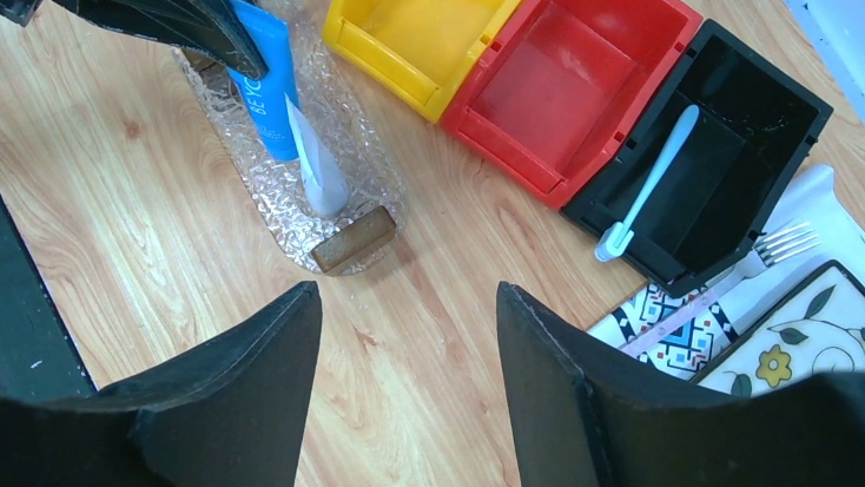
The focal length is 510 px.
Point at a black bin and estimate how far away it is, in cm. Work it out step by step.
Location: (763, 116)
Edges: (632, 262), (778, 68)
Span in pixels = sqrt((778 - 632)**2 + (262 - 68)**2) = 243 px
Real span ~ 18.7 cm
Distance = focal length * real span / span in pixels = 510 * 18.7 / 243 = 39.2 cm
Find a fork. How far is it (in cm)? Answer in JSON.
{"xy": [794, 239], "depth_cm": 44.4}
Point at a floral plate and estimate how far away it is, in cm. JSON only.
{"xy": [825, 331], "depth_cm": 42.6}
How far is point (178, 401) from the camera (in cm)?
6.4
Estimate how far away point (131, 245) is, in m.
0.41
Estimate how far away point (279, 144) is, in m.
0.31
